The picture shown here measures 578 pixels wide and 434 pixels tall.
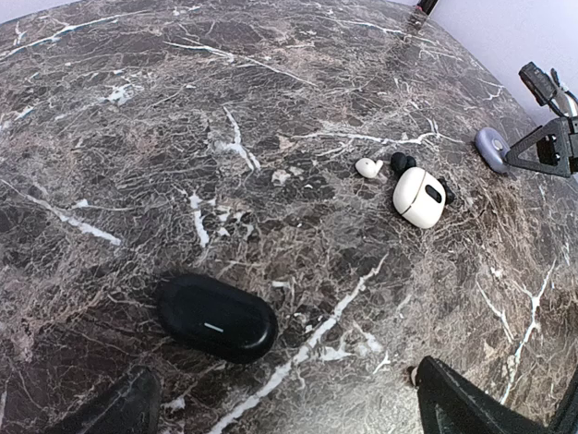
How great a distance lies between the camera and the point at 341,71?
0.336 m

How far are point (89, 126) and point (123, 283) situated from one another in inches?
5.24

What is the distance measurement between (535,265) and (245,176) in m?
0.328

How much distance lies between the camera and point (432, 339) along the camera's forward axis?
0.203 meters

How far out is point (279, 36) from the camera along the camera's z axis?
1.124 ft

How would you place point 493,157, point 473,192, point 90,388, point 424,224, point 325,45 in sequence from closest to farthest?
1. point 90,388
2. point 424,224
3. point 473,192
4. point 493,157
5. point 325,45

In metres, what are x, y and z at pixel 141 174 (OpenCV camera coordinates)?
(-0.102, -0.029, 0.203)

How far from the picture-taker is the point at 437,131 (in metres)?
0.336

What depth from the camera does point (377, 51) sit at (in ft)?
1.306

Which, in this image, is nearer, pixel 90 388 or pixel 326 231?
pixel 90 388

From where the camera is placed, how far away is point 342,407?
0.541 ft

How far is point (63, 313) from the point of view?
145mm

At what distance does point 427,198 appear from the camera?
23.7 centimetres

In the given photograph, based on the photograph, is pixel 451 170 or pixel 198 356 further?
pixel 451 170

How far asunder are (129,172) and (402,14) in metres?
0.633

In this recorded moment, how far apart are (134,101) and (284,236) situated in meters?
0.171

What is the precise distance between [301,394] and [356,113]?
0.257 meters

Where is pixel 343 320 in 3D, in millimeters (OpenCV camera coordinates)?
(35, 66, 193)

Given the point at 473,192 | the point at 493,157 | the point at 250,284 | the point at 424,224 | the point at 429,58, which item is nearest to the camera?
the point at 250,284

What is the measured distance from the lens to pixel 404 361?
0.623ft

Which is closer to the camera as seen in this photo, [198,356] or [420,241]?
[198,356]

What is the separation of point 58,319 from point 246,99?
0.228 metres

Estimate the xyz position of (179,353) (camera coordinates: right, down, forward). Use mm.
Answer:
(-60, 75, 157)
